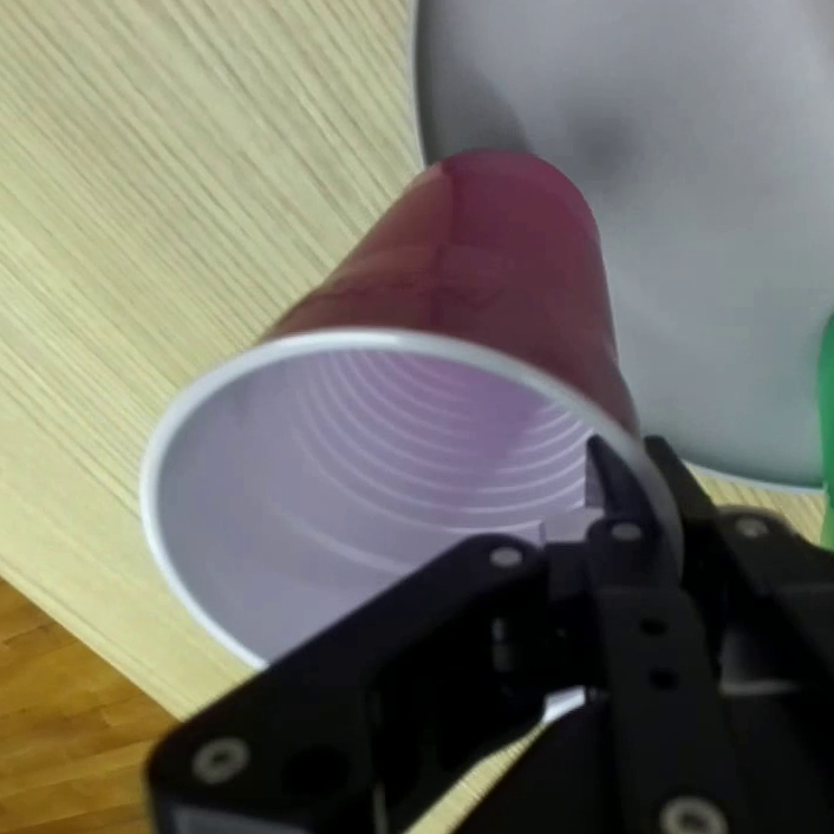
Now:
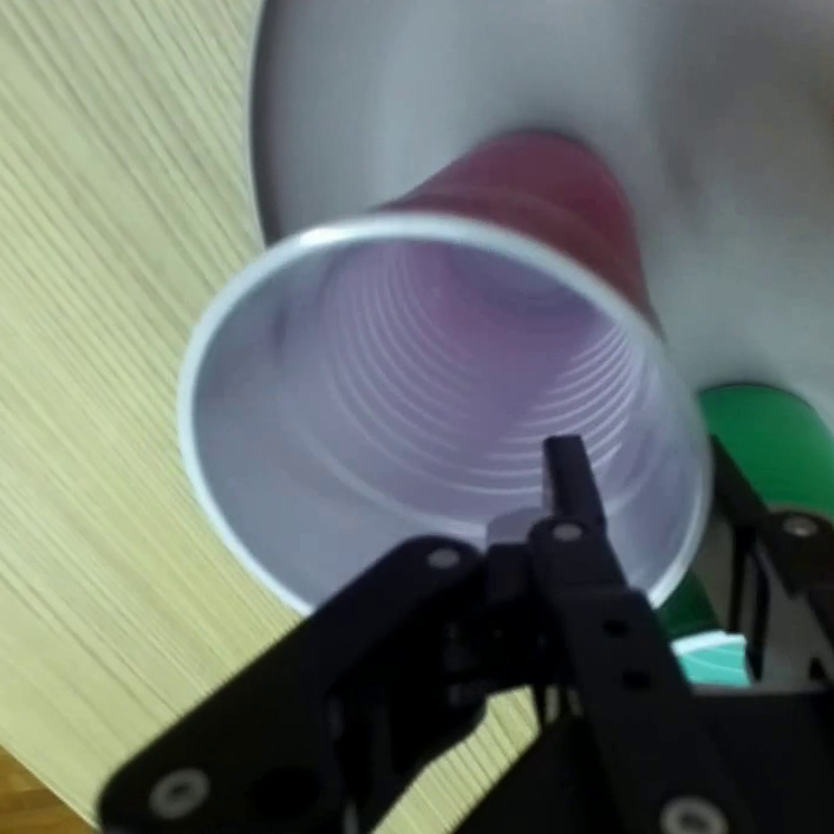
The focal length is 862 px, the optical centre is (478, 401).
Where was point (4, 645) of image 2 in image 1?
[185, 626]
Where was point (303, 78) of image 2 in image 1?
[461, 25]
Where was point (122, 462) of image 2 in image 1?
hidden
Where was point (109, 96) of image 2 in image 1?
[269, 73]
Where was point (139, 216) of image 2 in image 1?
[302, 187]
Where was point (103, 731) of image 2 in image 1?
hidden
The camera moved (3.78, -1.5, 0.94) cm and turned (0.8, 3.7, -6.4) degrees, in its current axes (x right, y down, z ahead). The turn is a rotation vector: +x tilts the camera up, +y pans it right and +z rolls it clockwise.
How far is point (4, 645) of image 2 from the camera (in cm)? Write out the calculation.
In image 1: (185, 626)
Lens distortion: small
With the camera's turn undone = (185, 626) rotated by (-0.8, -3.7, 6.4) degrees = (95, 607)
Shift in x = 95 - 4 = 91 px
Pixels from centre = 95 - 478 = -383 px
Depth = (focal length × move right - pixels from centre × move ahead) / shift = (862 × 3.78 - (-383) × 0.94) / 91 = (3258.36 - (-360.02)) / 91 = 3618.38 / 91 = 39.8 cm
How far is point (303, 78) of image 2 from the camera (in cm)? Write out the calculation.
In image 1: (461, 25)
Lens distortion: small
With the camera's turn undone = (461, 25) rotated by (-0.8, -3.7, 6.4) degrees = (447, 36)
Shift in x = 447 - 303 = 144 px
Pixels from centre = 447 - 478 = -31 px
Depth = (focal length × move right - pixels from centre × move ahead) / shift = (862 × 3.78 - (-31) × 0.94) / 144 = (3258.36 - (-29.14)) / 144 = 3287.5 / 144 = 22.8 cm
